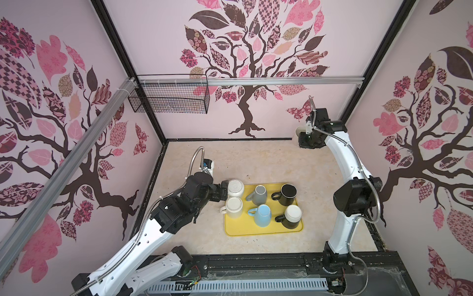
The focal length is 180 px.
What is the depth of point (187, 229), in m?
0.86
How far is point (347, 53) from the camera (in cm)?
86.4
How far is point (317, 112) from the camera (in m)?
0.70
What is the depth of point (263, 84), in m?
0.99
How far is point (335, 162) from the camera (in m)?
1.11
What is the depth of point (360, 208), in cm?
54.2
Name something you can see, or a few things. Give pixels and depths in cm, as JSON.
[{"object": "white mug red interior", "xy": [233, 205], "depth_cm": 85.1}, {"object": "all black mug", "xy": [286, 196], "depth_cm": 86.1}, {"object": "grey mug", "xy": [259, 197], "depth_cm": 86.8}, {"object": "black wire basket", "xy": [162, 91], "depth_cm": 96.0}, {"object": "black mug white base", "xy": [291, 219], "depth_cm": 79.7}]
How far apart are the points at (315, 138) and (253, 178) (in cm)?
43.6
